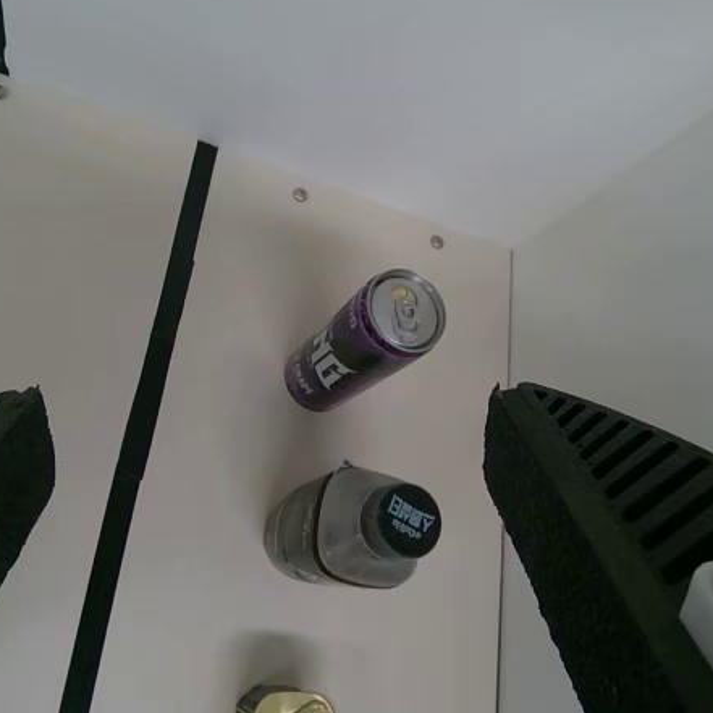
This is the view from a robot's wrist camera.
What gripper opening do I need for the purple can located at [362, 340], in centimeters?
5.3 cm
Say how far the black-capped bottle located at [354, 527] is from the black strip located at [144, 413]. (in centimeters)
19.5 cm
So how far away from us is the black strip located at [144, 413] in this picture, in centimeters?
46.1 cm
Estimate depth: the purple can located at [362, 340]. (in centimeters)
38.5 cm
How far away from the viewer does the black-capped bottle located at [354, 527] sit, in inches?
13.5 in
